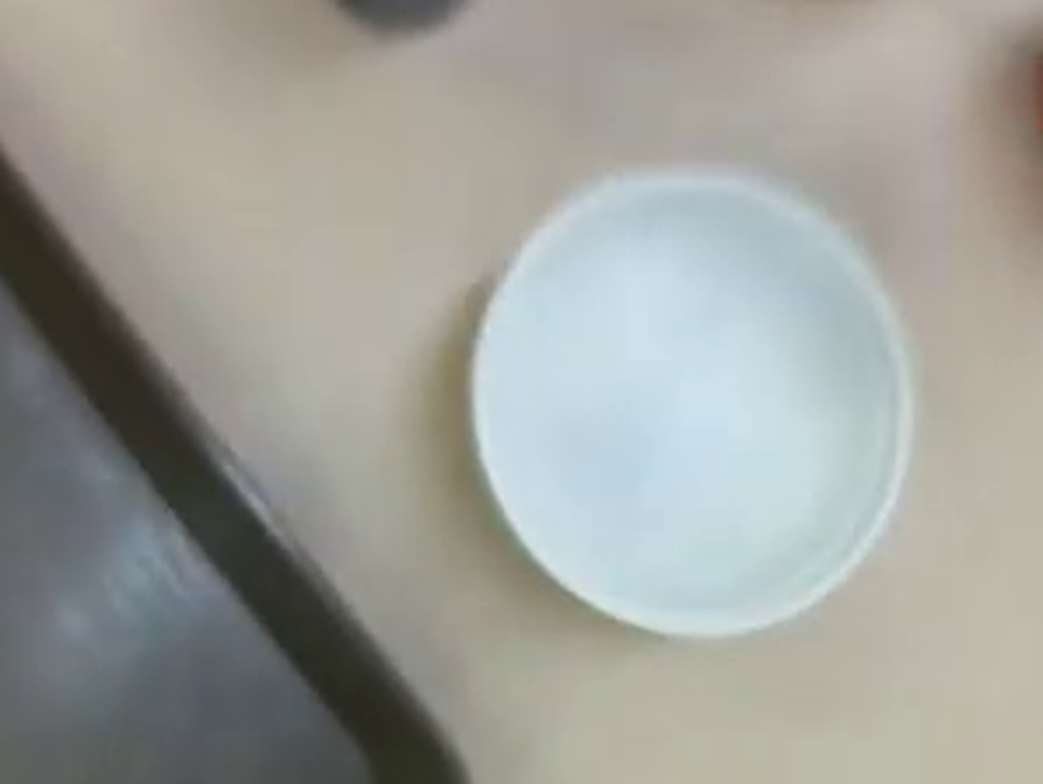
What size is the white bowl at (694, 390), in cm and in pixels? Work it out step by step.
True span ≈ 12.6 cm
Edges: (693, 169), (693, 635)
Span in pixels = 635 - 169 = 466 px
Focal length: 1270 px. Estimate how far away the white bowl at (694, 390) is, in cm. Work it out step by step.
Depth = focal length · true span / span in pixels = 1270 · 12.6 / 466 = 34.3 cm
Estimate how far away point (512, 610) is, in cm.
33.4
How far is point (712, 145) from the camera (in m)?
0.346
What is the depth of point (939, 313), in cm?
36.1
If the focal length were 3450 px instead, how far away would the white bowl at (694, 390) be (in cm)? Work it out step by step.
Depth = focal length · true span / span in pixels = 3450 · 12.6 / 466 = 93.3 cm
